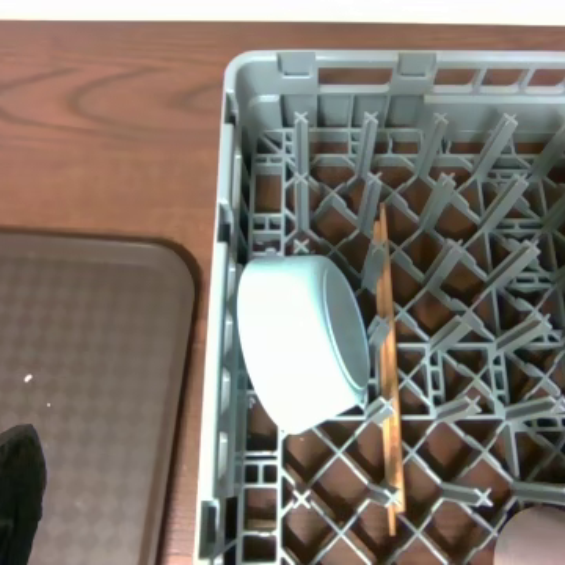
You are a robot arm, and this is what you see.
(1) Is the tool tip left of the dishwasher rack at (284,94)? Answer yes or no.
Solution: No
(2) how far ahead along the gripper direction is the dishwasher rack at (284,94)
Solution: 15.1 in
